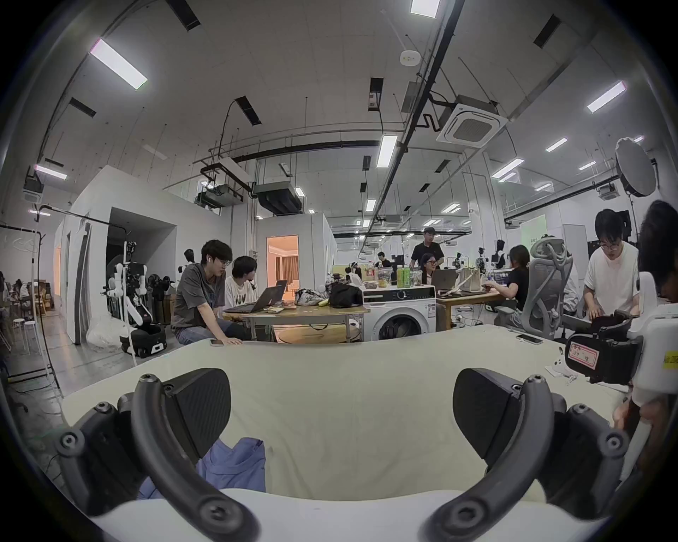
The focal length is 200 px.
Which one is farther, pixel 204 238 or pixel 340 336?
pixel 204 238

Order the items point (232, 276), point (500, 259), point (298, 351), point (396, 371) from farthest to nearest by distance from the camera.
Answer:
point (500, 259)
point (232, 276)
point (298, 351)
point (396, 371)

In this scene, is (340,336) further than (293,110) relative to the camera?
No

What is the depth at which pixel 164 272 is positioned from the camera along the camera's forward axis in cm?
368.5

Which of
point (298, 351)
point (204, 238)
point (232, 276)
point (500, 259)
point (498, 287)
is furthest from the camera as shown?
point (204, 238)

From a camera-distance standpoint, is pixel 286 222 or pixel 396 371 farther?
pixel 286 222

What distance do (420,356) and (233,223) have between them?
21.411 ft

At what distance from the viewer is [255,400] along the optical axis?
515 millimetres

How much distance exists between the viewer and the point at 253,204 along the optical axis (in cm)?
617.4

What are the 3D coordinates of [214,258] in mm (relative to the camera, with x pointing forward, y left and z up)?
(1302, 923, 98)

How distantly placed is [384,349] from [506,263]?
4.077 m

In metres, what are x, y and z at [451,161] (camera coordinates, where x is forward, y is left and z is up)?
(6.158, -4.270, 4.195)

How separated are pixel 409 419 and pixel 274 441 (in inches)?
13.51

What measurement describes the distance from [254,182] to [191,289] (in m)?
5.266

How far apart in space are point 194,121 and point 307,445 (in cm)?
657.2

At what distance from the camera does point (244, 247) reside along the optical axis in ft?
19.076

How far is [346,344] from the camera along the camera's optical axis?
114.8 centimetres

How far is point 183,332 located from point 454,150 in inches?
319.65

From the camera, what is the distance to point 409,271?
1.479 meters

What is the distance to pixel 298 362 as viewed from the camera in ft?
2.819

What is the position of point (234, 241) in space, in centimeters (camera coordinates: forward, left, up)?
(577.3, 330.5, 95.7)

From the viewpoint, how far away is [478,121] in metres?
2.061

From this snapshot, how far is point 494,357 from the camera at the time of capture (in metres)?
0.654
